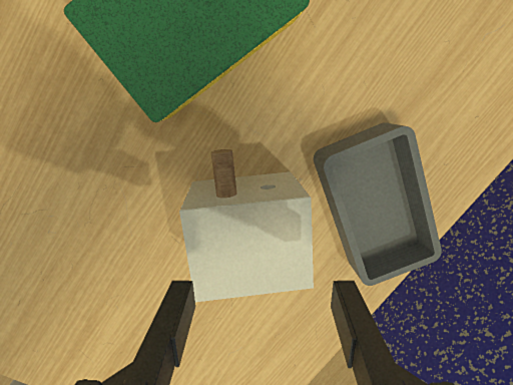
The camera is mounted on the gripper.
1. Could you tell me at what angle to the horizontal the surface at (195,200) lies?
90 deg
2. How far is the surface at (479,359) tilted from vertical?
0 deg
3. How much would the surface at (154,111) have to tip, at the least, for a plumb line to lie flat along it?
89 deg
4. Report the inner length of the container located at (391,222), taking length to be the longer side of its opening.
9.5 centimetres
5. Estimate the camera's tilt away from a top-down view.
18 deg
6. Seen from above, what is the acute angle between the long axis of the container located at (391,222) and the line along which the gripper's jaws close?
69 deg
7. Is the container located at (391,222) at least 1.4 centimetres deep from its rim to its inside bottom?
yes
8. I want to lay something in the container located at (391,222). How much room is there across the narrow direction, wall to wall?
5.1 centimetres
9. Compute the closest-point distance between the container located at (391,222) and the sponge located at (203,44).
7.8 centimetres
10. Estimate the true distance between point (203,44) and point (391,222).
18.2 centimetres
